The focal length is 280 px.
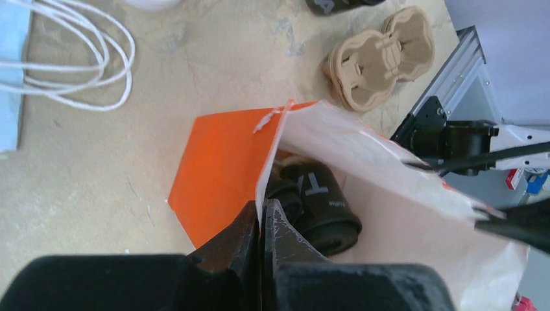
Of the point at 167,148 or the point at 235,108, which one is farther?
the point at 235,108

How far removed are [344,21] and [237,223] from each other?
0.427 m

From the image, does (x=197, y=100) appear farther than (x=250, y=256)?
Yes

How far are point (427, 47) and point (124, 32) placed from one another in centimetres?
44.7

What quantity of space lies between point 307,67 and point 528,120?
2.074ft

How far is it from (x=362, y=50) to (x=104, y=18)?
33.6cm

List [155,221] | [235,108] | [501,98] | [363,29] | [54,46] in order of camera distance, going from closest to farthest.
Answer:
[54,46] → [155,221] → [235,108] → [363,29] → [501,98]

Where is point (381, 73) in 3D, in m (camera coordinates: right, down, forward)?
(0.157, -0.130, 0.426)

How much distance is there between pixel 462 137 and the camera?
0.432 meters

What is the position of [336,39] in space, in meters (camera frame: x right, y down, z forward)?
(0.091, -0.187, 0.435)

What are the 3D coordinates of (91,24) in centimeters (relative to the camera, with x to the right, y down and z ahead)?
(-18.6, -13.2, 27.3)

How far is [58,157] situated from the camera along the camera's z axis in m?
0.280

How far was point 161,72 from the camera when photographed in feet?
1.042

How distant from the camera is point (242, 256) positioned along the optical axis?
0.078 m

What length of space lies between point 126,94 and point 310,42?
0.261 metres

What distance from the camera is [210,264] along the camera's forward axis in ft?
0.231

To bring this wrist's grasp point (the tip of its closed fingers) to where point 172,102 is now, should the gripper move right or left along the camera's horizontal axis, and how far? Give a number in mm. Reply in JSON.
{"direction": "left", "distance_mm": 119}

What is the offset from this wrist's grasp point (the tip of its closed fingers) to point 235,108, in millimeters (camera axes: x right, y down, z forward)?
(-50, -90, 219)

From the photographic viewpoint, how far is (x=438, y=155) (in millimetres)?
488

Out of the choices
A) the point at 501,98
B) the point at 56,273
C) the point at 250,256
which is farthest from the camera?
the point at 501,98

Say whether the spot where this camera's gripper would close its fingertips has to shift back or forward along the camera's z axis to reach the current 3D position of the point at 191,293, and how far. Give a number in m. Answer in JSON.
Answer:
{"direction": "back", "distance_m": 0.109}

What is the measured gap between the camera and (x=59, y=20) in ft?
0.866

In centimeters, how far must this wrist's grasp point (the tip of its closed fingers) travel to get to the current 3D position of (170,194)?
22.1

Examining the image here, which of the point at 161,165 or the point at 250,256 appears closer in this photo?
the point at 250,256

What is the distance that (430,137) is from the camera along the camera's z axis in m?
0.497

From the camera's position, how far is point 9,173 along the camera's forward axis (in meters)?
0.263

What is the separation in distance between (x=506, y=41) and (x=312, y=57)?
0.475 metres
